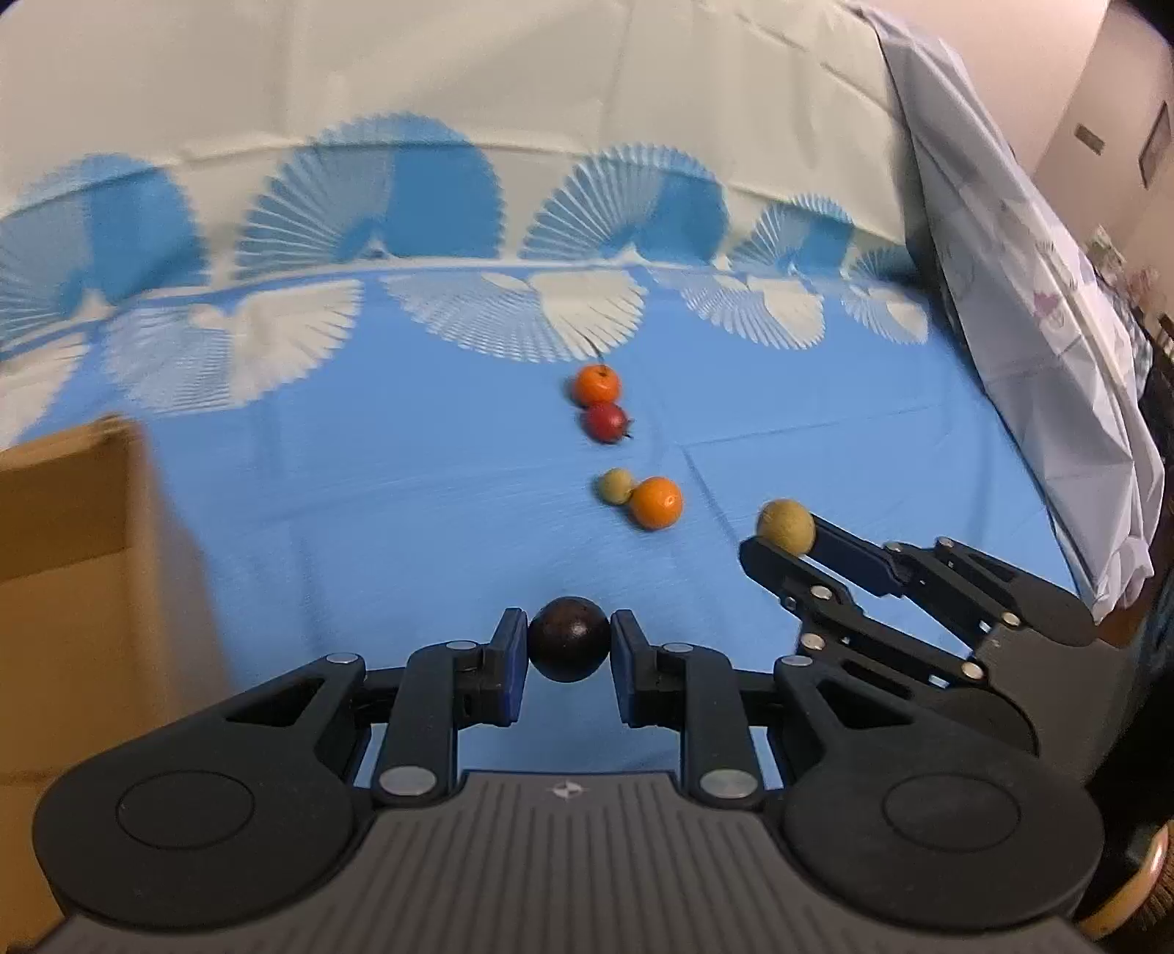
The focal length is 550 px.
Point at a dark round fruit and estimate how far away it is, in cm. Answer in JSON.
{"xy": [569, 637], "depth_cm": 13.7}
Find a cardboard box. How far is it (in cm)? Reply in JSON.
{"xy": [111, 591], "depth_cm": 23.4}
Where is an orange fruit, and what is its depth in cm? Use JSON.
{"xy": [658, 501], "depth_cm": 38.1}
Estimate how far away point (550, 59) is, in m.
0.398
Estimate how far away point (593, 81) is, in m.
0.431
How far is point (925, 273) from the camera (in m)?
0.811
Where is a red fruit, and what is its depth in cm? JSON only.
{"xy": [605, 419], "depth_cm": 42.1}
